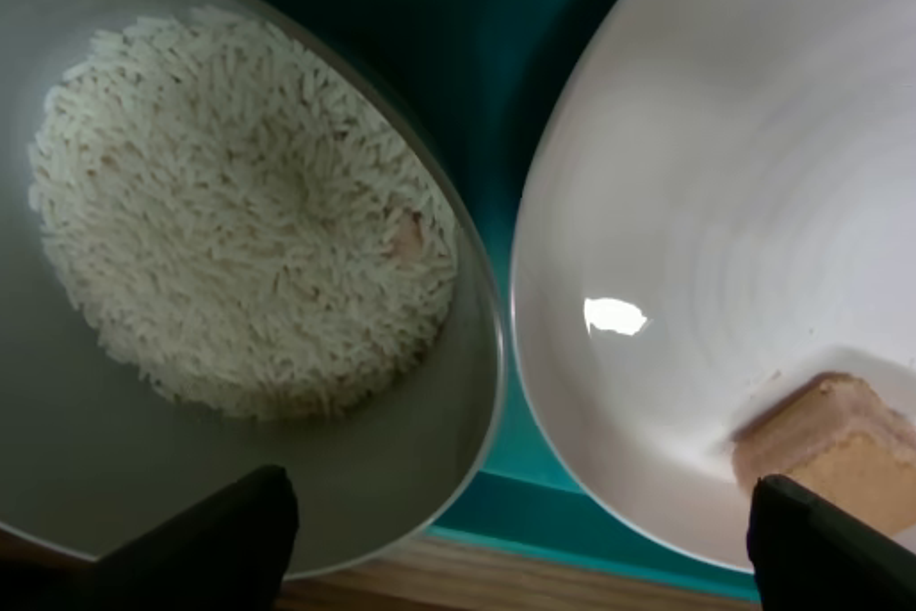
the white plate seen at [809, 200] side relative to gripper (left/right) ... right
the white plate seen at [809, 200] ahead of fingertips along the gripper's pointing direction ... 2.0 inches
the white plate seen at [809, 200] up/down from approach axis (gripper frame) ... 1.4 inches up
